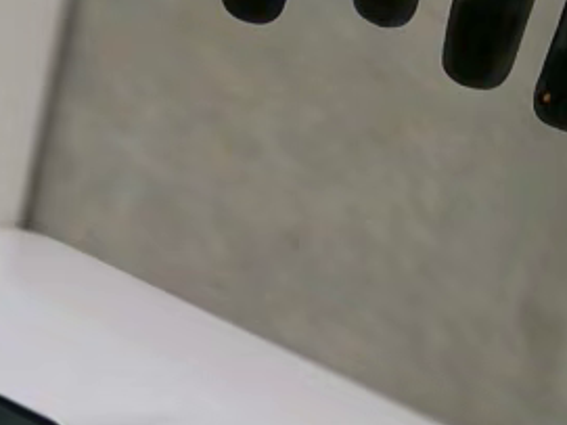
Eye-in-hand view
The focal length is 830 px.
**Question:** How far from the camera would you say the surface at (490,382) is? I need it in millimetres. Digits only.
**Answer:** 673

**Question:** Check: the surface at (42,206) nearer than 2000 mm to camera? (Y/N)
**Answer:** Y

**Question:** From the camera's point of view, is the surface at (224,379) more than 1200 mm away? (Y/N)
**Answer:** N

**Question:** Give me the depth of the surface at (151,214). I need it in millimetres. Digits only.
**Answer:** 876

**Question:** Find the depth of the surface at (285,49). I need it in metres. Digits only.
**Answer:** 0.793

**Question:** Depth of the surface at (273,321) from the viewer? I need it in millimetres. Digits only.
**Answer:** 787

